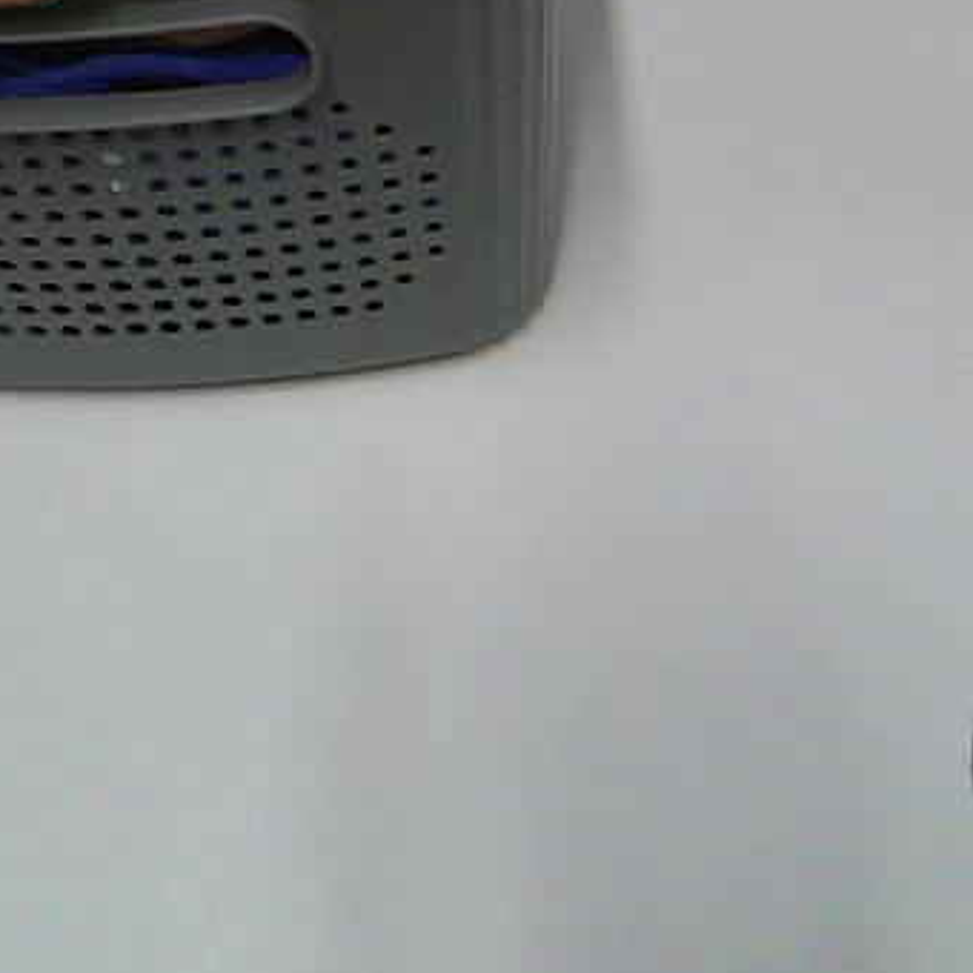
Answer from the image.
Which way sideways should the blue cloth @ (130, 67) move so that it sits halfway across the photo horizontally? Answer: Right.
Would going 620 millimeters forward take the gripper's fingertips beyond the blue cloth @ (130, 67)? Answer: Yep.
